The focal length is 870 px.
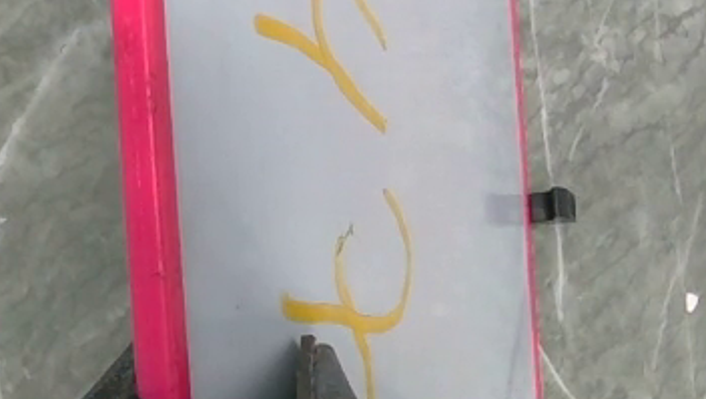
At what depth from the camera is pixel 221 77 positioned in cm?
13.0

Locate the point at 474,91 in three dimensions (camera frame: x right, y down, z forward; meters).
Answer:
(0.040, -0.036, 0.303)

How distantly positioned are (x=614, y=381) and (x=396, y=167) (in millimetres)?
261

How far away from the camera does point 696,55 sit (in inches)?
18.24

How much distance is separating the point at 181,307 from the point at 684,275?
387mm

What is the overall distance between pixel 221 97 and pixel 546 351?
0.315 meters

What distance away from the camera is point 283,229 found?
0.483ft

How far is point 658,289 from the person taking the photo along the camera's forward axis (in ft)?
1.450

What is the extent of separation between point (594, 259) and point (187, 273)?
13.44 inches

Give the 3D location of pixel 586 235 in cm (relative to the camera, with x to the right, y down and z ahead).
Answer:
(11.0, 1.8, 42.5)

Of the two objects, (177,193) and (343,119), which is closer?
(177,193)

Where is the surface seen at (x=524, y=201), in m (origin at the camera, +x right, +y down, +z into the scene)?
(0.074, 0.002, 0.391)

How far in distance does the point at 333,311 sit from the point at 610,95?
309 mm

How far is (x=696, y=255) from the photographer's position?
17.86 inches

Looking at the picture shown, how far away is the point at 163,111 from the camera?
112 mm

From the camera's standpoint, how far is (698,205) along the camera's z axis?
457mm

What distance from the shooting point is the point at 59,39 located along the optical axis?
32.6cm

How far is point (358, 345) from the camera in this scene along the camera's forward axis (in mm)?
177

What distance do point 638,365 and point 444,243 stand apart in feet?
0.745
